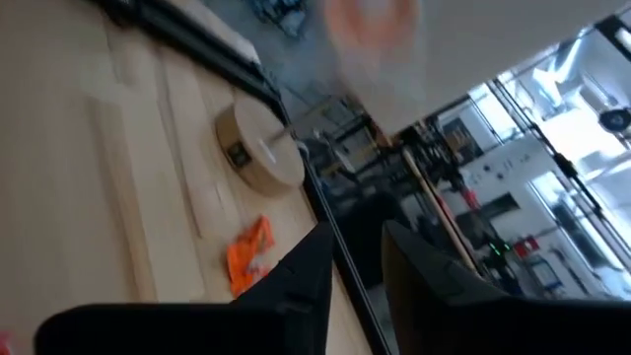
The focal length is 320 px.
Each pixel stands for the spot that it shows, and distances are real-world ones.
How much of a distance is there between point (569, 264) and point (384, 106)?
3.716 meters

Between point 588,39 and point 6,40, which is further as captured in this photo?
point 588,39

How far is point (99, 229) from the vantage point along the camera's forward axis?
0.210m

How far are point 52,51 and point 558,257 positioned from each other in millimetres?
3923

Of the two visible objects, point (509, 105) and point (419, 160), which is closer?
point (419, 160)

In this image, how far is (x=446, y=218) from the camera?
2.525 metres

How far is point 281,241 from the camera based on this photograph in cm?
38.7

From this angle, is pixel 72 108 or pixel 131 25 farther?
pixel 131 25

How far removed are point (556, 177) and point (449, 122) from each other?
119.6cm

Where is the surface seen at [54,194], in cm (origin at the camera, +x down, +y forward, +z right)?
(1.0, 19.8, -16.5)

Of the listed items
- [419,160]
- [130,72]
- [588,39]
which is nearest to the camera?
[130,72]

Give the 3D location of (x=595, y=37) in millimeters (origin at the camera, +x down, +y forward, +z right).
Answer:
(-1454, 3268, 2847)

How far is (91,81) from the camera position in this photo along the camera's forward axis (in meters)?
0.268

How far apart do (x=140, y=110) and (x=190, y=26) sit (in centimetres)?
20.5

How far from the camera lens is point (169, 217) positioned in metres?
0.264

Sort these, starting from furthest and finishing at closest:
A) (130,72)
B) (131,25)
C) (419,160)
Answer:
(419,160) → (131,25) → (130,72)

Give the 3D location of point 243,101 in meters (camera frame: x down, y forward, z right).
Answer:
(-0.103, 0.423, -0.100)

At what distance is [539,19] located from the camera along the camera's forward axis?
0.933ft

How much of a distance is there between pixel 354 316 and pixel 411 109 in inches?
11.27

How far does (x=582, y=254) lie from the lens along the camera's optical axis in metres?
3.047

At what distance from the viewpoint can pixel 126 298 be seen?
0.662 feet

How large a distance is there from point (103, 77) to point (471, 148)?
149.96 inches

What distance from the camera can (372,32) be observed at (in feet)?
1.032
